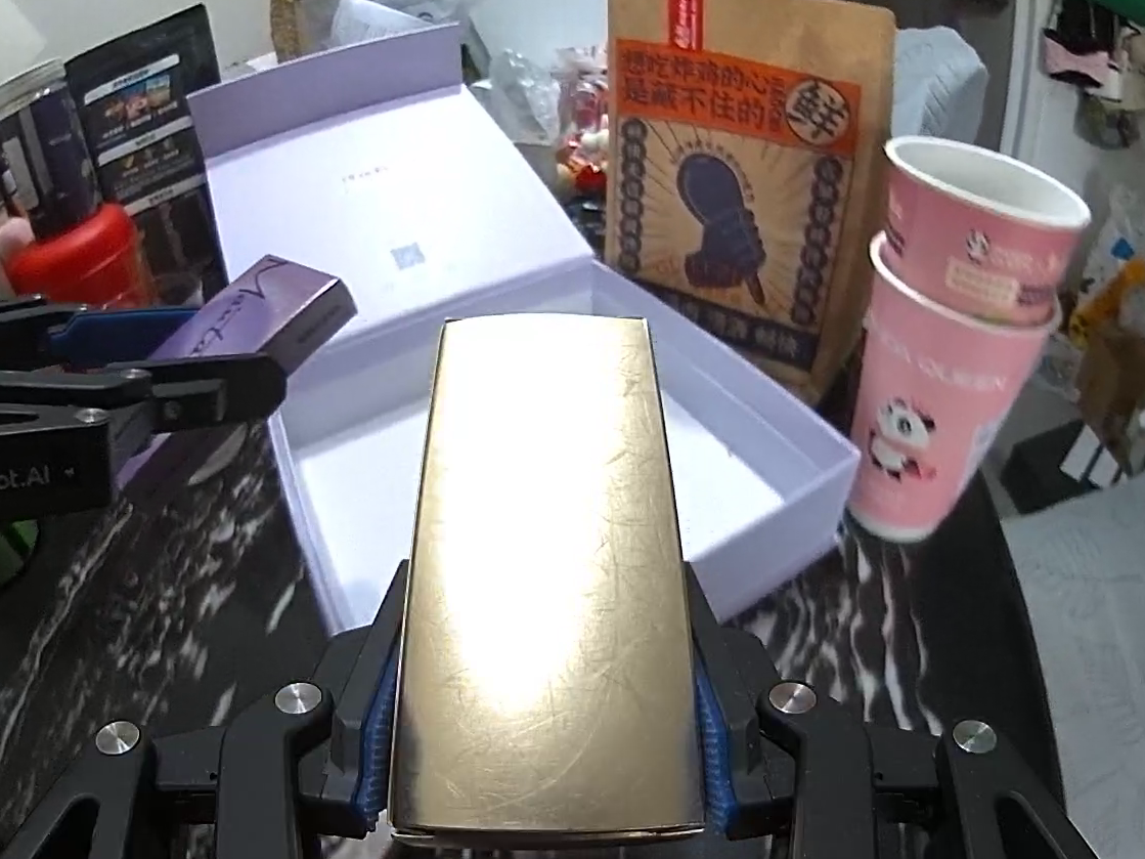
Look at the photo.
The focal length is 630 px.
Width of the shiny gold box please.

About 1.7 in

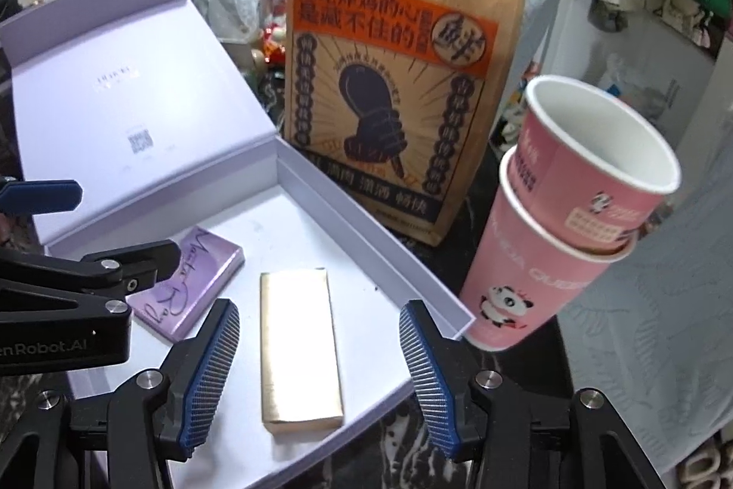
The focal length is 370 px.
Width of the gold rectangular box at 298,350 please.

About 1.6 in

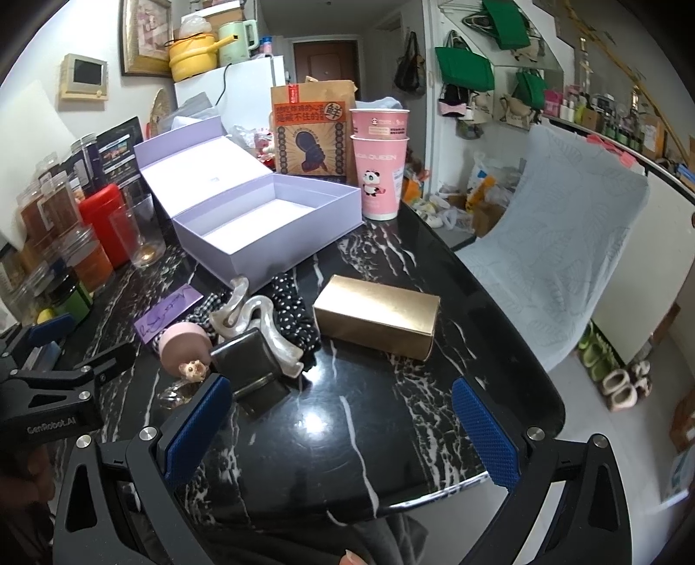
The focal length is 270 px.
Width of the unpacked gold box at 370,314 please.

About 2.1 in

